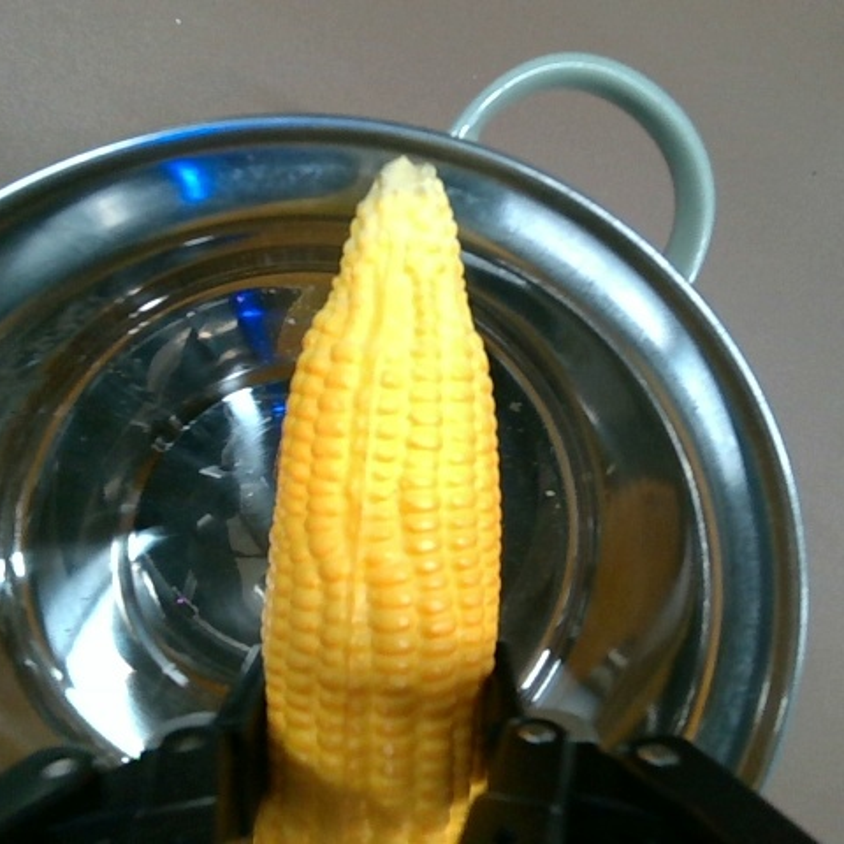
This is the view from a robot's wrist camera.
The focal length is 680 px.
fingertips to the corn at column 384, row 537, full move in tool frame pls right by 0.3 cm, up by 4.3 cm and back by 3.4 cm
The steel steamer pot at column 76, row 356, relative to the gripper: left side or right side? left
Vertical offset of the steel steamer pot at column 76, row 356 w.r.t. gripper axis, gripper frame. up by 7.6 cm
How far in the gripper's pointing direction does the steel steamer pot at column 76, row 356 lie beyond the fingertips? 3.1 cm
